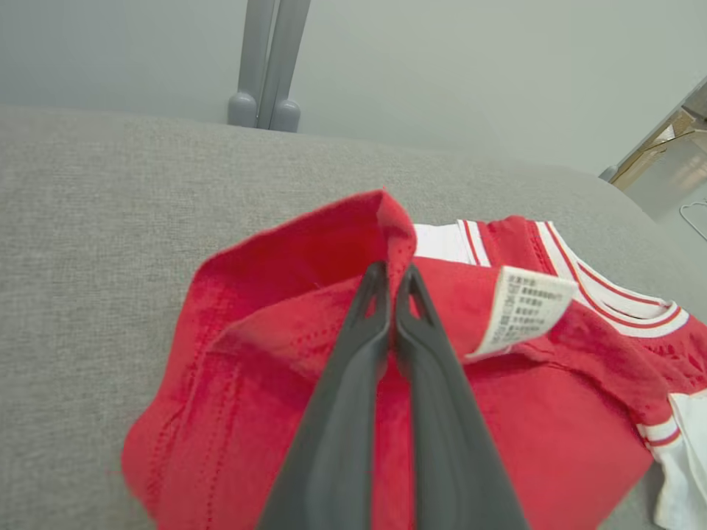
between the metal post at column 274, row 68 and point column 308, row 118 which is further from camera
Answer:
point column 308, row 118
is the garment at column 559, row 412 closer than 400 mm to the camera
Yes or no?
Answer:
yes
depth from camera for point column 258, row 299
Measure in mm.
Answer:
159 mm
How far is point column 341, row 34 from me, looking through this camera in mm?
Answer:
498 mm
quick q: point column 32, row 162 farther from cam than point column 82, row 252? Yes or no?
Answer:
yes
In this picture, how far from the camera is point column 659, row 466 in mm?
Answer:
209 mm
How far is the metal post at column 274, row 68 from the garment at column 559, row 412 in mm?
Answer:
540 mm
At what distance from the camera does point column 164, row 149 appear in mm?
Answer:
245 mm
